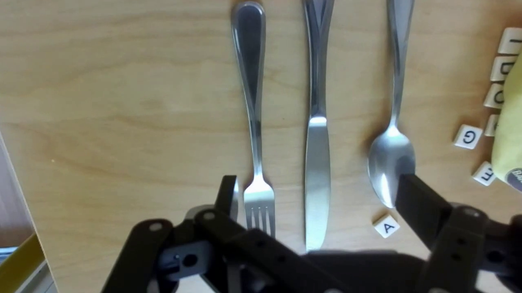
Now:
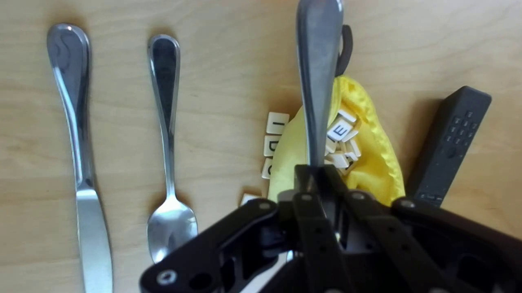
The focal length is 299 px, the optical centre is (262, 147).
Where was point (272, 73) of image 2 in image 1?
out of view
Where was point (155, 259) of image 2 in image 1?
[375, 187]
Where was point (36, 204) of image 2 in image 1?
[273, 132]
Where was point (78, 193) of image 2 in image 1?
[311, 121]
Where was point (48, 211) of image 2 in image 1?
[282, 138]
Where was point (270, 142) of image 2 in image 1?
[503, 64]
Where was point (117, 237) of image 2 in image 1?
[335, 166]
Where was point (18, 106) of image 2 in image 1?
[267, 36]
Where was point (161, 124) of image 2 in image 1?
[392, 49]
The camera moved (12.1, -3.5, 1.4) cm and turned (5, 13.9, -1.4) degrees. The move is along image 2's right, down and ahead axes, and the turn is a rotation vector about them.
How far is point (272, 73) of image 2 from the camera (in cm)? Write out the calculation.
Match in image 1: out of view, so can't triangulate
Estimated depth ≈ 25.4 cm
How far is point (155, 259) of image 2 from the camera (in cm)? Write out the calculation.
Match in image 1: (375, 187)
Lens distortion: small
With the camera's turn undone = (375, 187) rotated by (-5, -13.9, 1.4) degrees = (297, 213)
Parallax in x = 297 − 155 = 142 px
Pixels from centre = 297 − 262 = 35 px
Depth = (focal length × move right − pixels from centre × move ahead) / parallax = (299 × 12.1 − 35 × 1.4) / 142 = (3617.9 − 49) / 142 = 3568.9 / 142 = 25.1 cm
